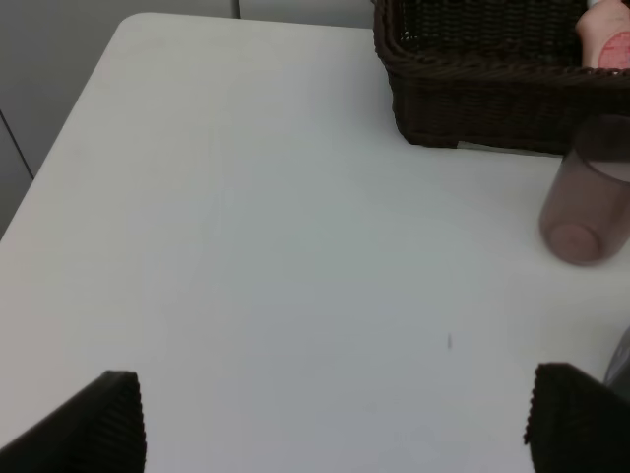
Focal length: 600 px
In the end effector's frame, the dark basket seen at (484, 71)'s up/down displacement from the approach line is 1.6 centimetres up.
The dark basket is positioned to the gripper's right.
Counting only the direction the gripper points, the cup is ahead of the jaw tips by 28.8 centimetres.
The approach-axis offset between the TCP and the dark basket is 35.9 centimetres.
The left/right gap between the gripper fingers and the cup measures 18.2 centimetres right.
